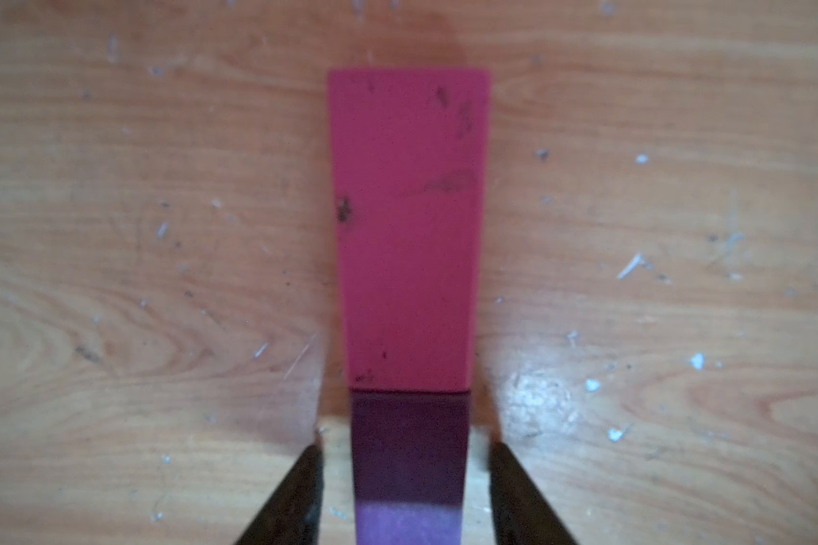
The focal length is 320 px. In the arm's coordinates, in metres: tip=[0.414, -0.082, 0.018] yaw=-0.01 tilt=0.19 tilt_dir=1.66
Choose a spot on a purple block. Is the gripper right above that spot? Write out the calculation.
Purple block: at (408, 478)
Where the gripper would land: (406, 460)
Error right in the picture ≈ 0.001 m
Error up in the picture ≈ 0.009 m, ignoring height (the point only appears below the landing spot because of the viewpoint)
Picture right, in the arm's axes = (cos(yaw), sin(yaw)) = (cos(-0.01), sin(-0.01)) = (1.000, -0.010)
Picture up, in the arm's axes = (-sin(yaw), cos(yaw)) = (0.010, 1.000)
Move = error right × picture right + error up × picture up = 0.001 × (1.000, -0.010) + 0.009 × (0.010, 1.000) = (0.001, 0.009) m
Goal = tip + move = (0.414, -0.082) + (0.001, 0.009) = (0.415, -0.073) m
Length of the move = √(0.001² + 0.009²) = 0.009 m
Lined up (within 0.02 m)? 0.009 < 0.02, so yes
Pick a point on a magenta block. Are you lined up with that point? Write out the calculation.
Magenta block: at (408, 224)
Where the gripper would land: (406, 460)
Error right in the picture ≈ 0.000 m
Error up in the picture ≈ 0.067 m
Picture right, in the arm's axes = (cos(yaw), sin(yaw)) = (cos(-0.01), sin(-0.01)) = (1.000, -0.010)
Picture up, in the arm's axes = (-sin(yaw), cos(yaw)) = (0.010, 1.000)
Move = error right × picture right + error up × picture up = 0.000 × (1.000, -0.010) + 0.067 × (0.010, 1.000) = (0.001, 0.067) m
Goal = tip + move = (0.414, -0.082) + (0.001, 0.067) = (0.415, -0.015) m
Length of the move = √(0.001² + 0.067²) = 0.067 m
Lined up (within 0.02 m)? 0.067 ≥ 0.02, so no
